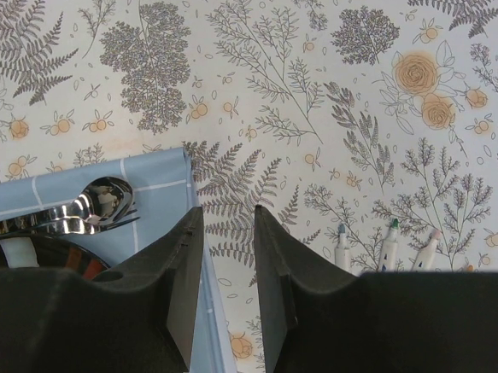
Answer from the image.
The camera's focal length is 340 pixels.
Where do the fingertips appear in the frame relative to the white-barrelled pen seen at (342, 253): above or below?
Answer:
Above
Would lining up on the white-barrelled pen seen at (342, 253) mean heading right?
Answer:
Yes
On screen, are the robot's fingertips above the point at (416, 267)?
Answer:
Yes
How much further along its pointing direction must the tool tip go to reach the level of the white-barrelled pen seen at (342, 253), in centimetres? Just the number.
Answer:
5.1
